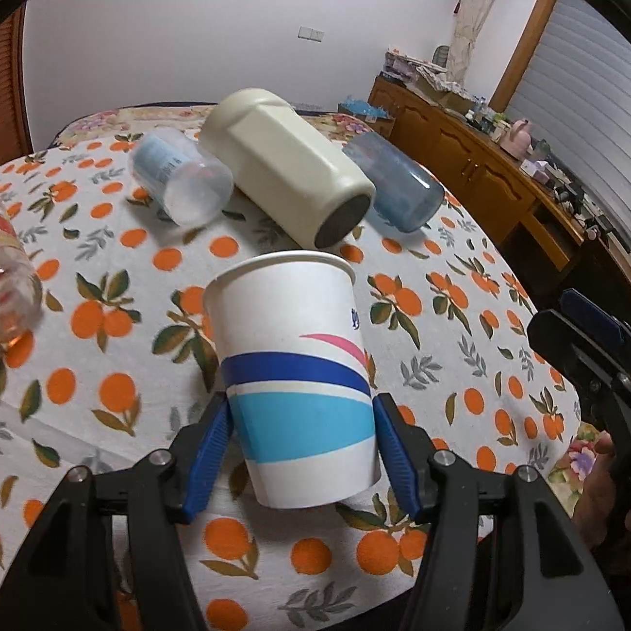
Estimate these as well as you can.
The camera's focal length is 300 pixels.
1. Give me the width of the white paper cup at pixel (283, 314), please.
A) 3.2 centimeters
B) 7.5 centimeters
C) 2.1 centimeters
D) 4.9 centimeters
D)
2. What's nearer the camera in this picture, the white paper cup at pixel (283, 314) or the blue tumbler?
A) the blue tumbler
B) the white paper cup
B)
